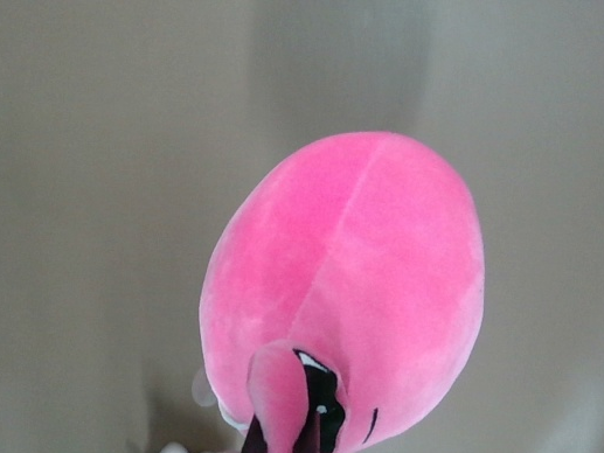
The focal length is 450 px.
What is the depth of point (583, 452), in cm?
57.7
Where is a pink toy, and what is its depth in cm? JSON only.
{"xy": [348, 263], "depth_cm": 17.8}
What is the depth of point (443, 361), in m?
0.20
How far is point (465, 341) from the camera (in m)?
0.20
